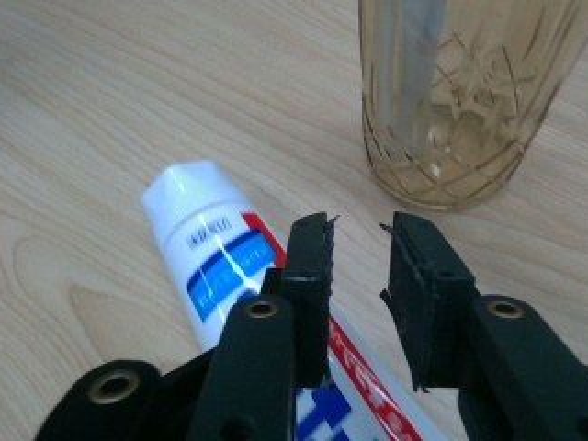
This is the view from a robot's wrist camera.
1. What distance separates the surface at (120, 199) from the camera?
approximately 199 mm
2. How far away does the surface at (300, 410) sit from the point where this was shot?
approximately 112 mm
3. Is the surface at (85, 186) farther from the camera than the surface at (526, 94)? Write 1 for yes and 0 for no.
1
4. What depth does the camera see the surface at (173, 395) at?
approximately 64 mm
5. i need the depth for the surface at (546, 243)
approximately 155 mm
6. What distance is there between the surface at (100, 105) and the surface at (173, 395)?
approximately 223 mm
